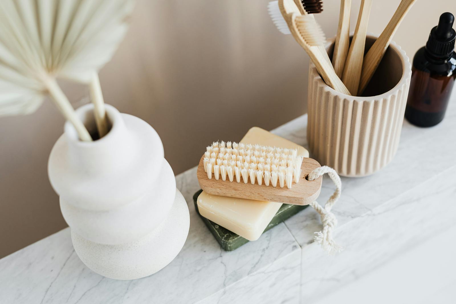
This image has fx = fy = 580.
Depth ordering question: the ribbed beige toothbrush holder in front of the white ceramic vase relative to the camera?
no

the depth at the cream soap bar? Roughly is fine.
439 mm or so.

Need depth of the cotton rope loop from the camera. Roughly is fine.
Around 471 mm.

